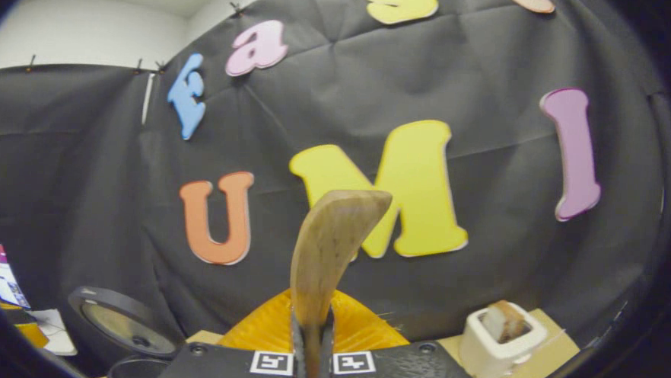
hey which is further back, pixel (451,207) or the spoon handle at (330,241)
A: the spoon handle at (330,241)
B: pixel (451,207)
B

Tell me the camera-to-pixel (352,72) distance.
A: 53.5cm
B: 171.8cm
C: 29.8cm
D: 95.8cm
A

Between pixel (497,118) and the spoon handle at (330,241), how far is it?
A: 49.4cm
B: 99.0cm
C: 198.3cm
A

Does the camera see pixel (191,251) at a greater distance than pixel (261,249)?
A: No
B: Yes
B

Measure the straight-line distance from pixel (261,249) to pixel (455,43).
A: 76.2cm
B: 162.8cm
A

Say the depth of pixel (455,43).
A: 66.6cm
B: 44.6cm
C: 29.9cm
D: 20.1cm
B

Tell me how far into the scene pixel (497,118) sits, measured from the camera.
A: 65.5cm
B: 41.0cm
B

